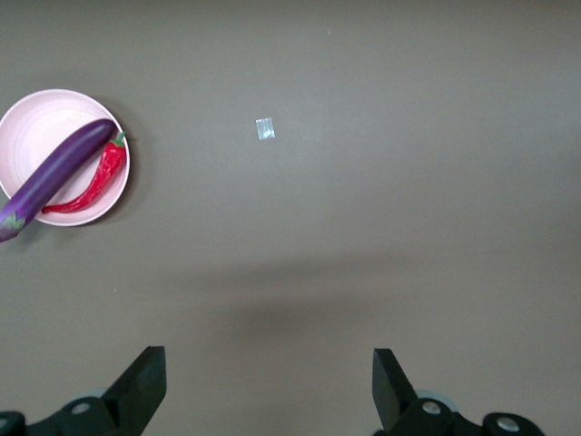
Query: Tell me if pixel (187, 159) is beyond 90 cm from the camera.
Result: no
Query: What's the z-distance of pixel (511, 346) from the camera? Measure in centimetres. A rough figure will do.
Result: 57
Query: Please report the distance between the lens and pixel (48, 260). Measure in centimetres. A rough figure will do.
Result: 56
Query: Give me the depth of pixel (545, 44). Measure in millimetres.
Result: 528
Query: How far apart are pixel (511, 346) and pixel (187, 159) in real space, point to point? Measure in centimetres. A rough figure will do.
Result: 60
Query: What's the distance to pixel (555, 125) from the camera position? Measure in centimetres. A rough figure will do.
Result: 54
